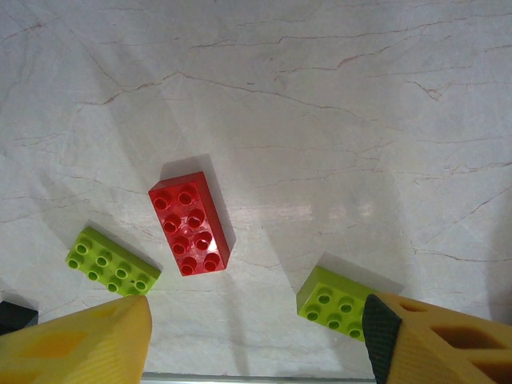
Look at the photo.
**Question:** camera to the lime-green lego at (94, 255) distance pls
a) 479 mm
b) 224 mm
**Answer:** b) 224 mm

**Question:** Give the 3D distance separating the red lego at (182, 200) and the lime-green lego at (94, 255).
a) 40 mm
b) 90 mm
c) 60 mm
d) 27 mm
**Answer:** b) 90 mm

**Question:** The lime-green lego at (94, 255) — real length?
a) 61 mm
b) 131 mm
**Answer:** a) 61 mm

